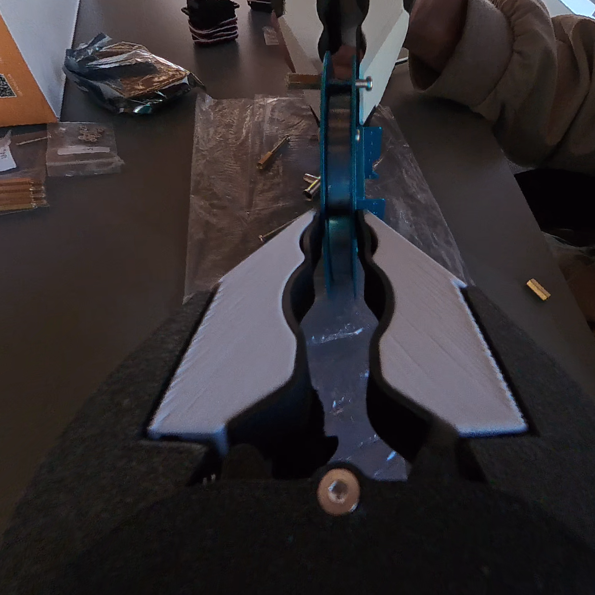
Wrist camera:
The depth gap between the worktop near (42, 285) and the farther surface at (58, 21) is 4 in.
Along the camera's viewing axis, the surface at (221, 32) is 14 in out.
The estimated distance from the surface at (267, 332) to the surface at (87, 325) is 6 in.
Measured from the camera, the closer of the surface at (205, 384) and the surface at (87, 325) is the surface at (205, 384).
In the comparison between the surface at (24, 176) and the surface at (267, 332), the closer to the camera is the surface at (267, 332).
